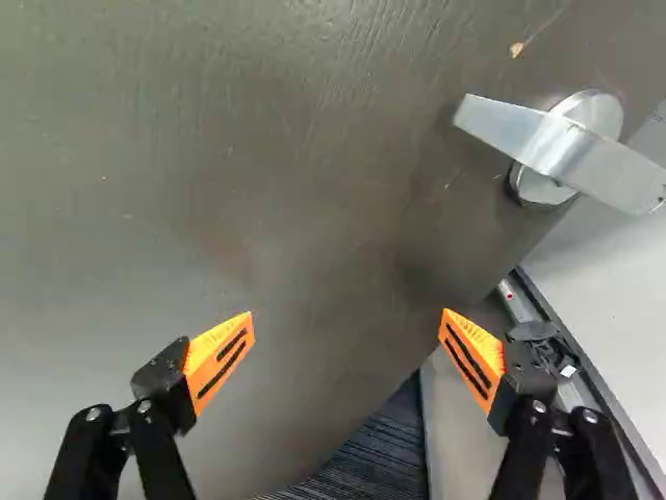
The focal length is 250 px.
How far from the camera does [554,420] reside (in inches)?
3.95

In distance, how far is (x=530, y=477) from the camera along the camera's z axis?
79mm

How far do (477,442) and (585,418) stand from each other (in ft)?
3.095

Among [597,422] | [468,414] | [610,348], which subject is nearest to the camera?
[597,422]

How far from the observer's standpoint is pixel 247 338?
17.4cm

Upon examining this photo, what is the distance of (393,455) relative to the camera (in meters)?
0.900

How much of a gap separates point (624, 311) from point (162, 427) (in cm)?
71.9

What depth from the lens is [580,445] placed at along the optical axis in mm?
95

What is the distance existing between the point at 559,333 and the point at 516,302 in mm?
135

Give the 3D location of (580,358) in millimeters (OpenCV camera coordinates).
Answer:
(493, 207, 503)

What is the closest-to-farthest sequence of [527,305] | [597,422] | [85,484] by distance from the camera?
[85,484], [597,422], [527,305]

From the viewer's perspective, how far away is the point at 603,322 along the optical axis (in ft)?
1.625

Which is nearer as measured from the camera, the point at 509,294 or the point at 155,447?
the point at 155,447

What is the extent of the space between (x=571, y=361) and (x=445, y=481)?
607mm

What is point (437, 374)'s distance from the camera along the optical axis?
114.3 centimetres

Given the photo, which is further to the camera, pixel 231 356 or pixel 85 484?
pixel 231 356

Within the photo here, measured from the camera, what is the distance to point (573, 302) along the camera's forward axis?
572 mm

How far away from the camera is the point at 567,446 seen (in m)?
0.102

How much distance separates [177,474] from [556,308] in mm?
794

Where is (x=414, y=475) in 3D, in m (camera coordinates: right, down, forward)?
(0.256, 0.772, 0.872)

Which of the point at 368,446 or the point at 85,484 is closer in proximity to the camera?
the point at 85,484

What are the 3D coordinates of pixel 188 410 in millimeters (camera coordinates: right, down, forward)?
(-72, 71, 114)

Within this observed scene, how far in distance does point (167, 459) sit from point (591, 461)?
14.8 centimetres
